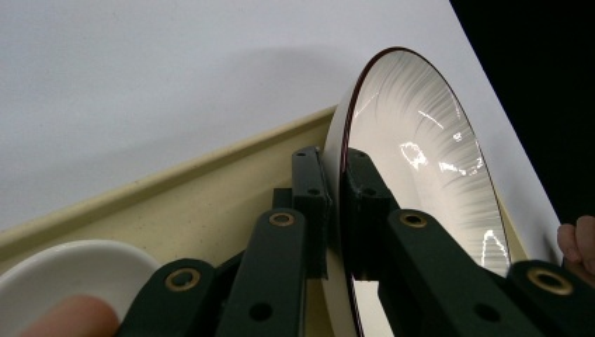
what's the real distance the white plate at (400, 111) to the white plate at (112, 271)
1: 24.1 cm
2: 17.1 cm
2
